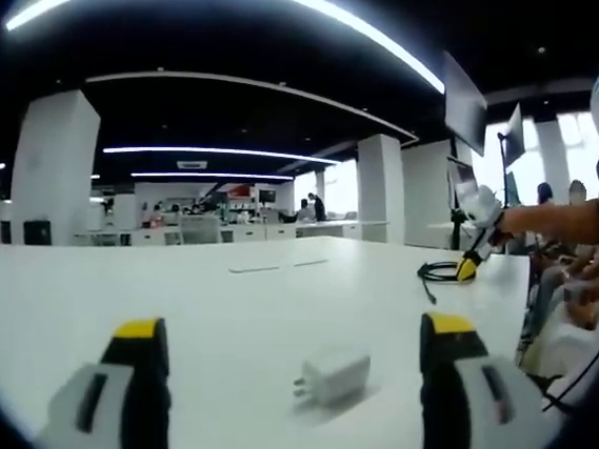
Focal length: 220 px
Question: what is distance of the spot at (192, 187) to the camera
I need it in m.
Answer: Close to 5.552 m.

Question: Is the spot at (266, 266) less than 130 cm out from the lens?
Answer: Yes.

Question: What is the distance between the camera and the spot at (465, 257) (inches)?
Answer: It's roughly 14.7 in from the lens.

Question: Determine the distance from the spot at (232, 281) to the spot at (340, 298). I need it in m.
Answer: Just about 0.246 m.

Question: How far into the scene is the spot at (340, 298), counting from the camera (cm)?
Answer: Approximately 37.1 cm.

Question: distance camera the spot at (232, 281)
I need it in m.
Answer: It's 0.473 m away.

